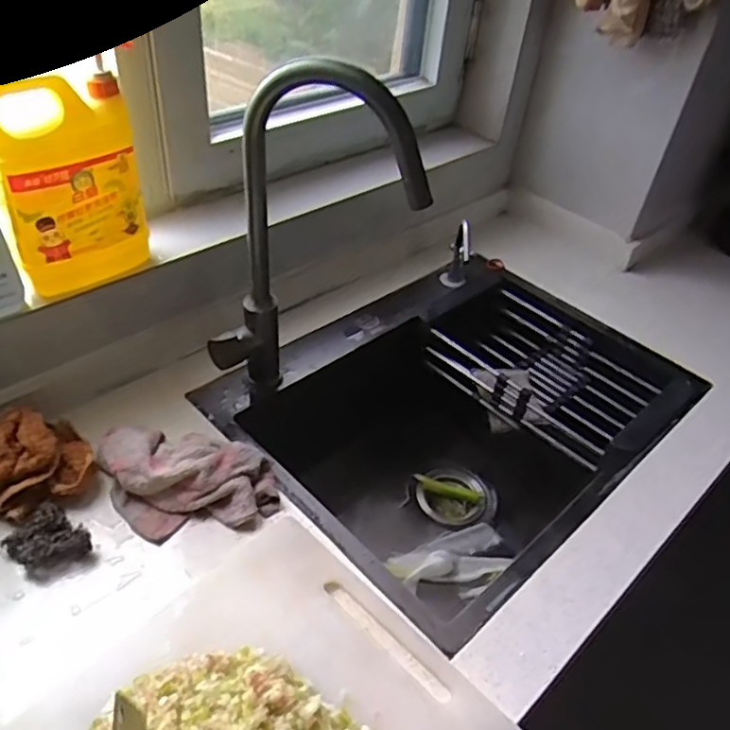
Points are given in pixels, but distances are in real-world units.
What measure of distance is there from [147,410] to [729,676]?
149.5 centimetres

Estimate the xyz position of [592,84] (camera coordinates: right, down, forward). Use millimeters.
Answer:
(398, -490, 1120)

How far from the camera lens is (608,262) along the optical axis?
1309 mm

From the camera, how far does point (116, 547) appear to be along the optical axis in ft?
2.224

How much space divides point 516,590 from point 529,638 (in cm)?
5.4

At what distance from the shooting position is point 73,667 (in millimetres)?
580

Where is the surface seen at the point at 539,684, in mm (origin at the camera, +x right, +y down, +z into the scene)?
(166, 304, 611)

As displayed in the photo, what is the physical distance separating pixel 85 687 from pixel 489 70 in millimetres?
1195

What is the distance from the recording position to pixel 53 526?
0.655m

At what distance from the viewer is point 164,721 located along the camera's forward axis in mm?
524

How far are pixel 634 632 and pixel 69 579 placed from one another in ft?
4.921

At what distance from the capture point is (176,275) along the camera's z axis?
0.921 metres

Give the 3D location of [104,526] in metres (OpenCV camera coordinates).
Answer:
(-0.281, 0.174, 0.691)

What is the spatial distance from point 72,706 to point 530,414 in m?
0.715

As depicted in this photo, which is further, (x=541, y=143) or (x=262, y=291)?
(x=541, y=143)

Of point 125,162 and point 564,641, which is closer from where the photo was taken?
point 564,641

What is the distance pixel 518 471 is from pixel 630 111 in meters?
0.724

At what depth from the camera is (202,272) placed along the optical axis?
0.926 meters

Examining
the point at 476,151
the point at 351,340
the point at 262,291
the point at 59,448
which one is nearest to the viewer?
the point at 59,448

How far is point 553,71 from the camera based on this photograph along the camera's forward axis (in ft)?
3.816

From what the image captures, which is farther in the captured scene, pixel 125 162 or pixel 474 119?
pixel 474 119

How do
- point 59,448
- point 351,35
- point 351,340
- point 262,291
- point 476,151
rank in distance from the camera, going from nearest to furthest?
point 59,448, point 262,291, point 351,340, point 476,151, point 351,35

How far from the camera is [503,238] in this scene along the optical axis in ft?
4.786
